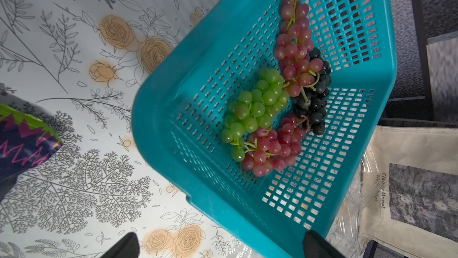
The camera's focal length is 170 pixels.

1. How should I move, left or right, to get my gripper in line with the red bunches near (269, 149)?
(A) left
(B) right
(B)
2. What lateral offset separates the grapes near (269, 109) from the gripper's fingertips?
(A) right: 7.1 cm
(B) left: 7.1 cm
(A)
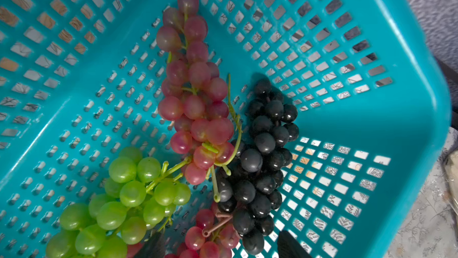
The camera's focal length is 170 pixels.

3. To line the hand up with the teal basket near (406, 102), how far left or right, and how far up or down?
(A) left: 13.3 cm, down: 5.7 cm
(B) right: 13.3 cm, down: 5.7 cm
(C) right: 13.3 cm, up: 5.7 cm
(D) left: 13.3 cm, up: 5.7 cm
(C)
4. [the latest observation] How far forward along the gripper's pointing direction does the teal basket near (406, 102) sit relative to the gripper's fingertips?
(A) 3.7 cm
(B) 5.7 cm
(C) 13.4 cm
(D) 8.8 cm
(B)
